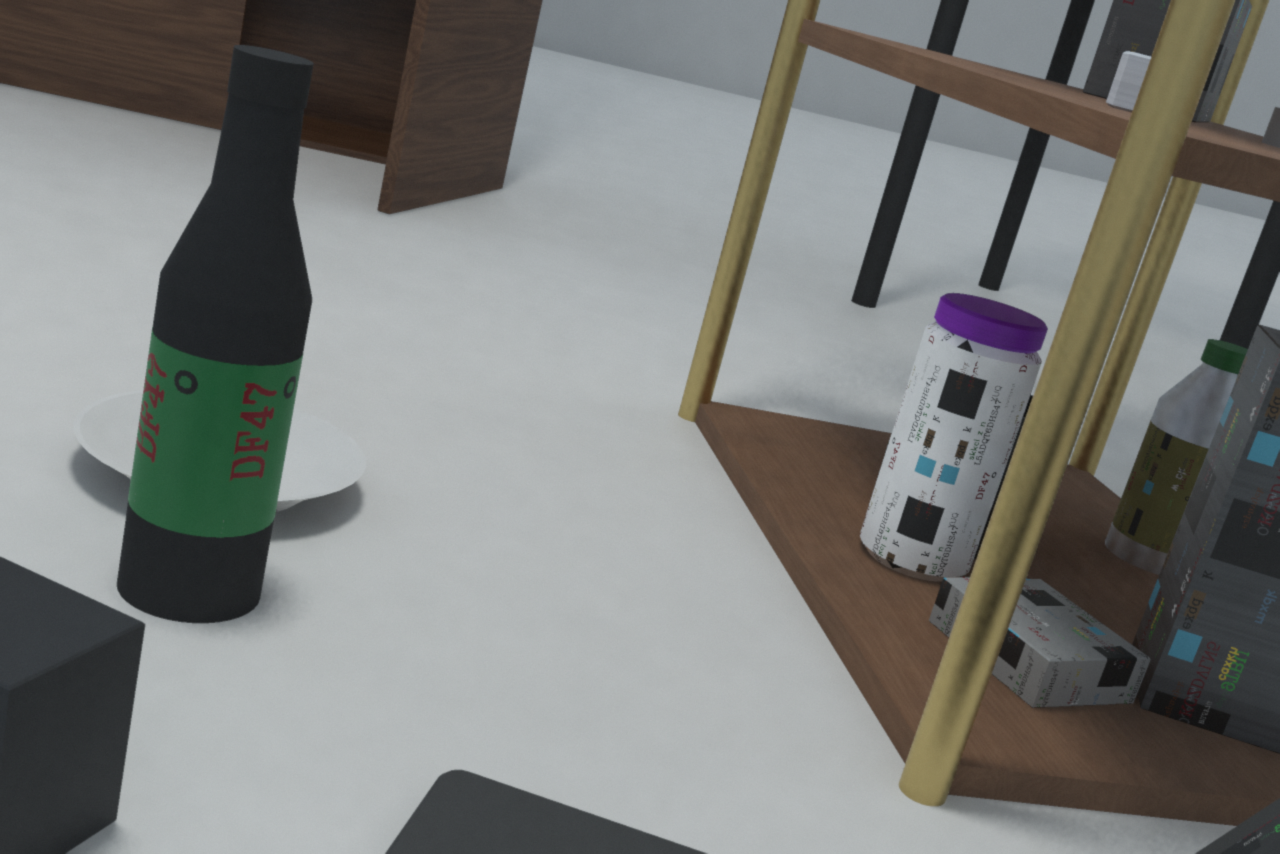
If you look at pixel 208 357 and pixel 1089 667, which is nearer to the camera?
pixel 208 357

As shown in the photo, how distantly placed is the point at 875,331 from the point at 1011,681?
0.803 m

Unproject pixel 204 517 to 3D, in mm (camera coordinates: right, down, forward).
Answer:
(-176, 37, 574)

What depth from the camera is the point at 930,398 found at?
76.7 centimetres

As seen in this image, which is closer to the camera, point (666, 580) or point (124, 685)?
point (124, 685)

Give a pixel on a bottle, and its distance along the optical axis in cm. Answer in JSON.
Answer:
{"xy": [223, 364], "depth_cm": 55.3}

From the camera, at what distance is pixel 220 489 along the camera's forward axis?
0.572m

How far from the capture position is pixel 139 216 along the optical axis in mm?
1178

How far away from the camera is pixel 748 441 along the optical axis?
95.5cm

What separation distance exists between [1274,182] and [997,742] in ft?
0.866

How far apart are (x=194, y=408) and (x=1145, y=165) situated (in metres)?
0.370

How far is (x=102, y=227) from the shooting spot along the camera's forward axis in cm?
112.0

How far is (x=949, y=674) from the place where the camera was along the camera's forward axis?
0.580 meters

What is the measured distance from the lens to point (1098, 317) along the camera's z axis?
1.733ft

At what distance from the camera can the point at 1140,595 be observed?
0.857 m

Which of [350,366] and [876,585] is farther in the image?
[350,366]

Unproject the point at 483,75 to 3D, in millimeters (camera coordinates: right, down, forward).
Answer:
(-168, -377, 1524)

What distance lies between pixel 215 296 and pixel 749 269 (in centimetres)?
110.3
